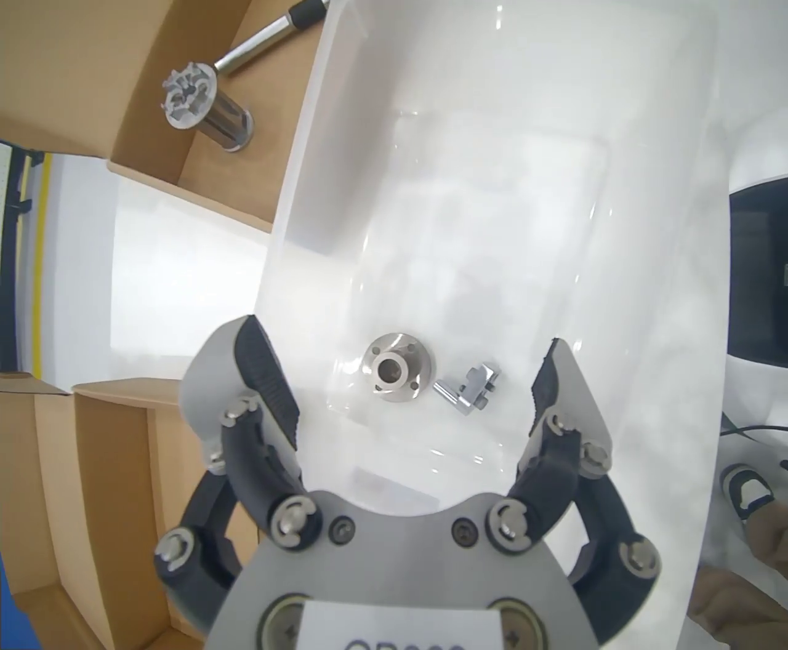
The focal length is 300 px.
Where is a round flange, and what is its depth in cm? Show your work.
Pixel: (395, 364)
Endpoints: (381, 336), (414, 398)
Apparent size = √((414 - 381)² + (398 - 336)²) = 70 px
Actual size ≈ 5.7 cm
Depth = focal length × actual size / apparent size = 300 × 5.7 / 70 = 24.4 cm
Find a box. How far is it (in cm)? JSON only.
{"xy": [102, 468], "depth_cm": 29.3}
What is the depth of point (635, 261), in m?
0.197
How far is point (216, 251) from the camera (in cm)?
29.1
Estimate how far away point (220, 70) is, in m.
0.277
